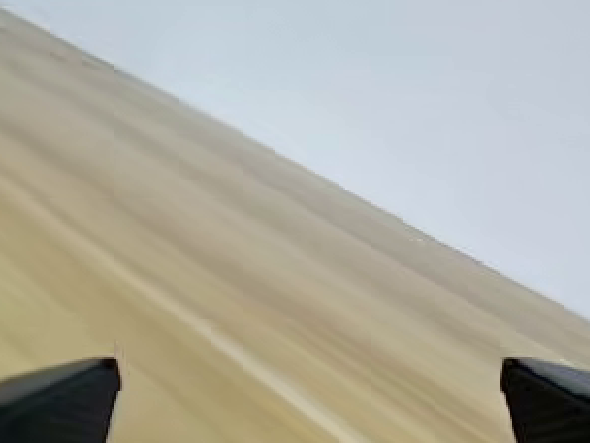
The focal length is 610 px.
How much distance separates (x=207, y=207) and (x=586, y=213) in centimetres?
33.2

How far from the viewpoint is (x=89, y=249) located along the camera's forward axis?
1.141ft

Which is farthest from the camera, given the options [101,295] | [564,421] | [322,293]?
[322,293]

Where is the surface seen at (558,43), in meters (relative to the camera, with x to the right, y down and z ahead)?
(0.218, -0.145, 0.559)

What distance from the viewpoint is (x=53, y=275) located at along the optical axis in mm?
309

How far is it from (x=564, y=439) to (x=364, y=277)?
0.41 m

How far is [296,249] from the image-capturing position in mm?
485

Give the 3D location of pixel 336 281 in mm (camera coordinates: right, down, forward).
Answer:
(31, 46, 461)

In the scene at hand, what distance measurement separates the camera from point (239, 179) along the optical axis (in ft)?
1.97

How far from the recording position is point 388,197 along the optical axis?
63.7 cm

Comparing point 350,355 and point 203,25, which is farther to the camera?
point 203,25

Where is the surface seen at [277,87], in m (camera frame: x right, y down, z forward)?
(-0.019, -0.136, 0.667)

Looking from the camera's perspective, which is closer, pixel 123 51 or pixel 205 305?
pixel 205 305

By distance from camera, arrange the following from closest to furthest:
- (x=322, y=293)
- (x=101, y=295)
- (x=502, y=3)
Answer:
1. (x=101, y=295)
2. (x=322, y=293)
3. (x=502, y=3)

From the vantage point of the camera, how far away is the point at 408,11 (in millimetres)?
606

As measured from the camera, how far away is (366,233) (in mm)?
584

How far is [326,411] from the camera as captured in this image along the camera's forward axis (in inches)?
11.69

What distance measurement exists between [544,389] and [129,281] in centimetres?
28.3

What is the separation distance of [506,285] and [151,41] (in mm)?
461

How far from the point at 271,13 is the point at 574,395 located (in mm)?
630

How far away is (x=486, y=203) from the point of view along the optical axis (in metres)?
0.60

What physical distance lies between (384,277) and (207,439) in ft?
0.95

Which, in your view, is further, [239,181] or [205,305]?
[239,181]
